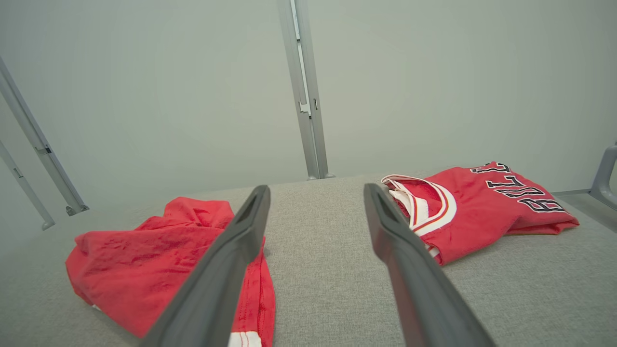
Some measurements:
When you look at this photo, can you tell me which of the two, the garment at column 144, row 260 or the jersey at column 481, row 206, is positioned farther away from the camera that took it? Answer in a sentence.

Of the garment at column 144, row 260 and the jersey at column 481, row 206, the more remote from the camera is the jersey.

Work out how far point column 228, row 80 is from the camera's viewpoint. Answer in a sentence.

The distance between the lens and point column 228, row 80 is 72.5 cm.

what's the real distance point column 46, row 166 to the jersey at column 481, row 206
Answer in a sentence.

Point column 46, row 166 and the jersey at column 481, row 206 sit about 137.1 cm from each other.

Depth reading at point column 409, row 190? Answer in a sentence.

Seen from the camera, point column 409, row 190 lies at a depth of 37.1 cm.

